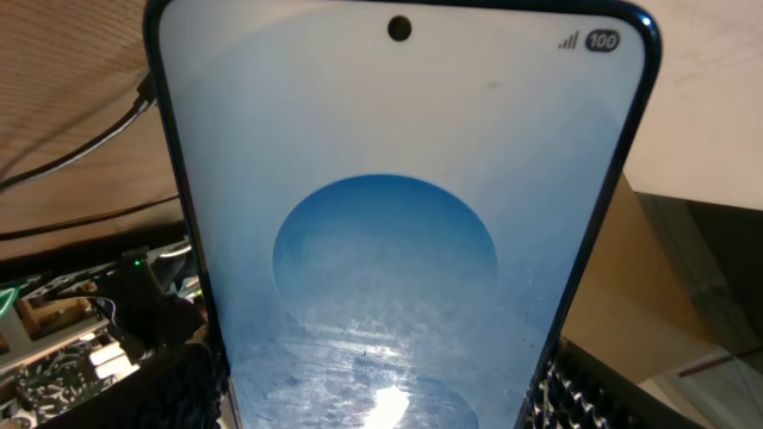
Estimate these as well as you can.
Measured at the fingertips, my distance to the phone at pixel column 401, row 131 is 6 cm.
